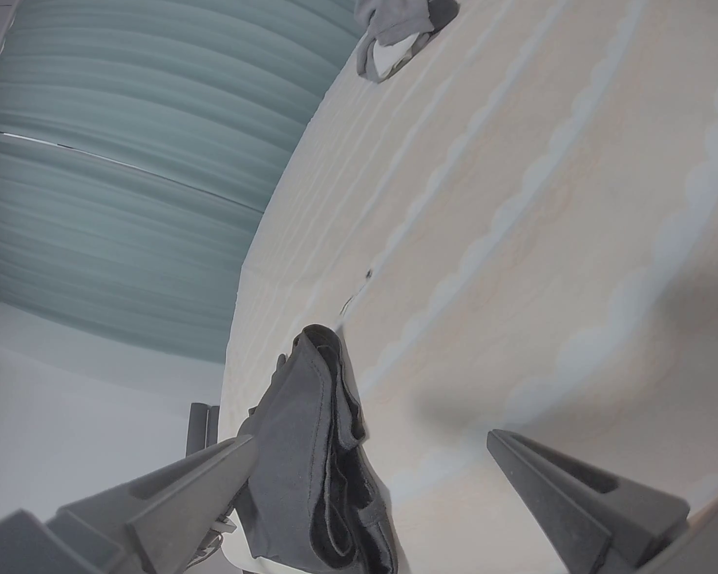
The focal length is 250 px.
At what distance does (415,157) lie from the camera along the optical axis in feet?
0.693

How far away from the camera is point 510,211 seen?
0.121 m

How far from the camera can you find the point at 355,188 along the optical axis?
11.93 inches

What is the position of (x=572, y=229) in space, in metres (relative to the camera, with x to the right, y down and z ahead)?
(0.094, -0.028, 0.090)

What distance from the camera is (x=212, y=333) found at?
2.045 m

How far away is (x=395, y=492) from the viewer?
121 mm

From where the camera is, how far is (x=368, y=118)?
1.170 ft

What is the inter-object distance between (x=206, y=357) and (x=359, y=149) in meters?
2.525

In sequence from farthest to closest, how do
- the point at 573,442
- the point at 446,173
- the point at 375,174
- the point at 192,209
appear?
1. the point at 192,209
2. the point at 375,174
3. the point at 446,173
4. the point at 573,442

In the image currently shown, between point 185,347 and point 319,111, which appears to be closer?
point 319,111

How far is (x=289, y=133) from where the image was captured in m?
1.338

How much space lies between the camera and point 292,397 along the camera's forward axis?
0.224 metres

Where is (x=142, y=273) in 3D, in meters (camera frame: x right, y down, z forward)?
(-1.589, -0.137, 1.524)

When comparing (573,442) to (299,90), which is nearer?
(573,442)

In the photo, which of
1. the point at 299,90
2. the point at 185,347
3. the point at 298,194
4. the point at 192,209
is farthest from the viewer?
the point at 185,347

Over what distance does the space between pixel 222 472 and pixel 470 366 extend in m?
0.114

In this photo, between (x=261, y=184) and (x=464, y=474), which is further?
(x=261, y=184)

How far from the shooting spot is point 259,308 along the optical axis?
583mm

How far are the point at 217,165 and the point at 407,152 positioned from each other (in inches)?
60.34

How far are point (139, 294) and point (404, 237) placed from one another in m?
2.245

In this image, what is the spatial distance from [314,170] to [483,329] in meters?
0.540

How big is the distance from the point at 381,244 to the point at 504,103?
0.144m

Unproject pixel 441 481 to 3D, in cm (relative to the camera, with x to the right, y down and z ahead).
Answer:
(4.2, 9.8, 10.3)
